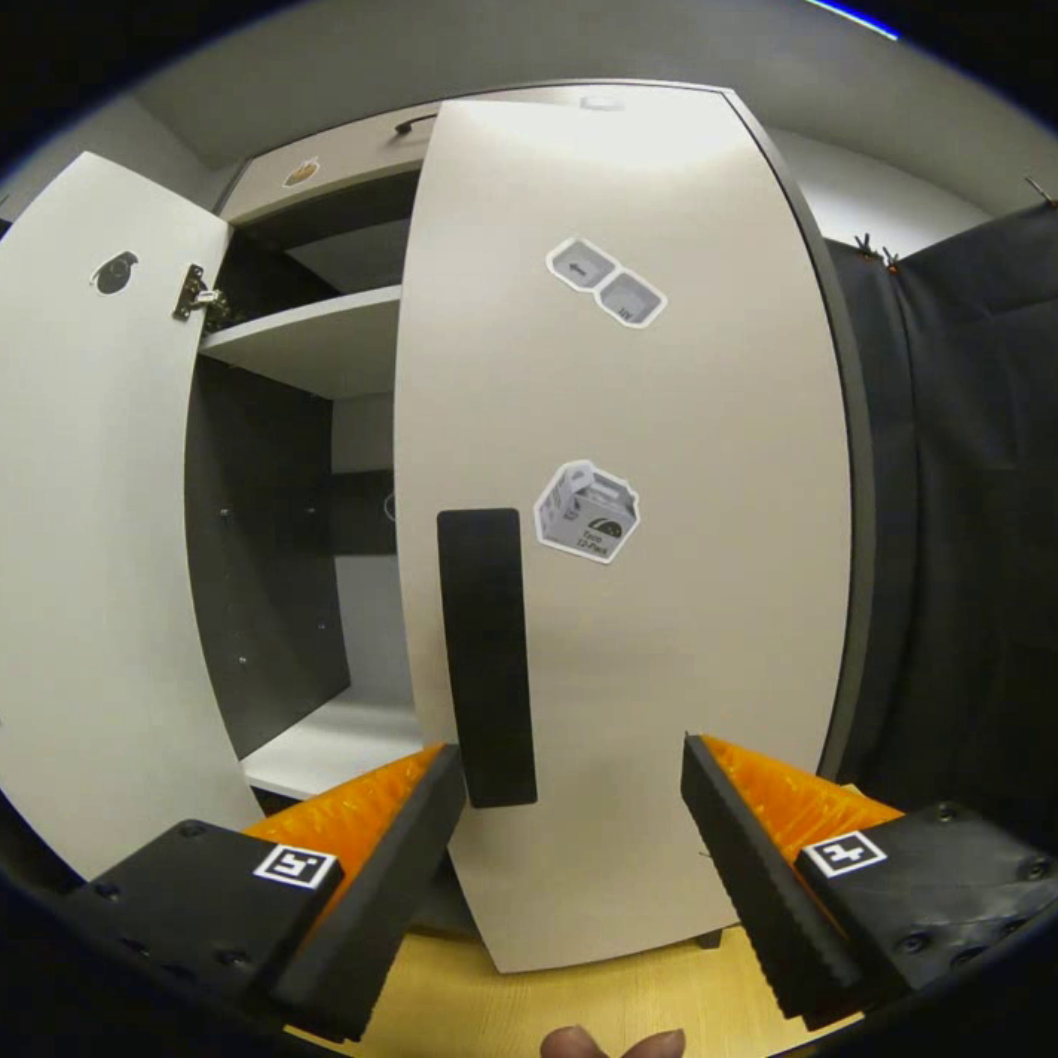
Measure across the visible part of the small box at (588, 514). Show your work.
Actual size ≈ 5.0 cm
Edge pixels: (547, 490), (626, 537)
Size in the image = sqrt((626 - 547)^2 + (537 - 490)^2) = 92 px
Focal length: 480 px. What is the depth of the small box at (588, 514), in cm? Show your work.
Depth = focal length * actual size / size in the image = 480 * 5.0 / 92 = 26.1 cm
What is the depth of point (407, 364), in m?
0.23
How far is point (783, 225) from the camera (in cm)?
23.9
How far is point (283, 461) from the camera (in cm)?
47.8
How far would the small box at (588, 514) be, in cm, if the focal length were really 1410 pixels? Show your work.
Depth = focal length * actual size / size in the image = 1410 * 5.0 / 92 = 76.6 cm
